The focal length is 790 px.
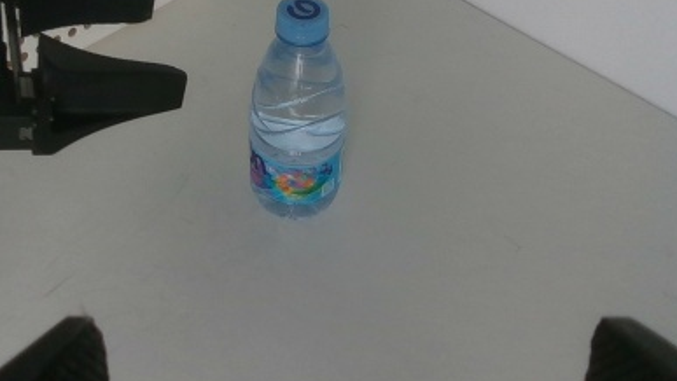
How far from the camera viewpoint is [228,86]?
65.1cm

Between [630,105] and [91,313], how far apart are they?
1.518ft

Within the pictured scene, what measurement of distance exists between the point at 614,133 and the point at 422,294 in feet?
0.775

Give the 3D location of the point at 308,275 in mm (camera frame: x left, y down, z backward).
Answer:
(20, 57, -529)

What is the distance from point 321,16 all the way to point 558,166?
0.269 meters

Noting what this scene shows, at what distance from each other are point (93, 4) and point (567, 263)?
1.165 feet

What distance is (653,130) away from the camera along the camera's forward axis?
25.83 inches

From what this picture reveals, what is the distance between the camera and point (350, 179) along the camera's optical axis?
593mm

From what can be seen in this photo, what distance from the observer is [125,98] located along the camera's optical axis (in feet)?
1.133

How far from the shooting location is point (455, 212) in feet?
1.900

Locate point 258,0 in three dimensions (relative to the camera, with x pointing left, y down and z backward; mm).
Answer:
(76, -179, -736)

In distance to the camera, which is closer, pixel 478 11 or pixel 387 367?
pixel 387 367

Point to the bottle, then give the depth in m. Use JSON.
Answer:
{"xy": [300, 109], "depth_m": 0.468}

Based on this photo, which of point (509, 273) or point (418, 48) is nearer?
point (509, 273)

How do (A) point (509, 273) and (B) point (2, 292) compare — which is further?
(A) point (509, 273)

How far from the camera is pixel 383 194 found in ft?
1.920

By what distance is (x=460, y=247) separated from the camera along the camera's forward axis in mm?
558

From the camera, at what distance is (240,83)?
2.151 ft
